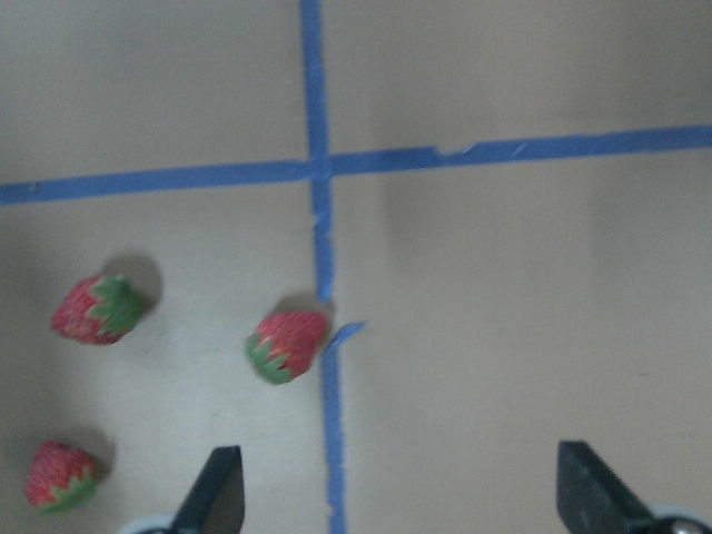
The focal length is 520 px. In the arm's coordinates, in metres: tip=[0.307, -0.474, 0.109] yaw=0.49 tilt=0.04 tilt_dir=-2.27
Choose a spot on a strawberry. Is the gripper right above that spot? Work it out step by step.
Strawberry: pixel (102, 308)
Spot straight below the gripper: (389, 348)
Gap right in the image ≈ -0.153 m
Gap up in the image ≈ 0.027 m
Image right, in the arm's axes = (cos(yaw), sin(yaw)) = (cos(0.49), sin(0.49)) = (0.882, 0.471)
Image up, in the arm's axes = (-sin(yaw), cos(yaw)) = (-0.471, 0.882)
Move = gap right * image right + gap up * image up = -0.153 * (0.882, 0.471) + 0.027 * (-0.471, 0.882) = (-0.148, -0.048) m
Target = tip + move = (0.307, -0.474) + (-0.148, -0.048) = (0.159, -0.522) m
Distance to move = sqrt((-0.148)^2 + (-0.048)^2) = 0.156 m
Lined up (within 0.02 m)? 0.156 >= 0.02, so no
